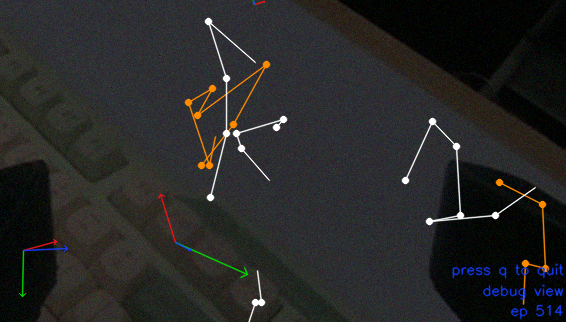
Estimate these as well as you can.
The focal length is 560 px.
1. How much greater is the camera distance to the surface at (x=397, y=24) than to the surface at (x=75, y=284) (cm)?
167.4
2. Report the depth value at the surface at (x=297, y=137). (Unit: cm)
33.7
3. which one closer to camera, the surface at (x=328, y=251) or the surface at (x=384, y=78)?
surface at (x=328, y=251)
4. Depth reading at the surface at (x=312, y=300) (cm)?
21.0
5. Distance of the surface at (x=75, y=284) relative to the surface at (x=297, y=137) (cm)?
18.7
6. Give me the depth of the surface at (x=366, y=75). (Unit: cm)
42.2
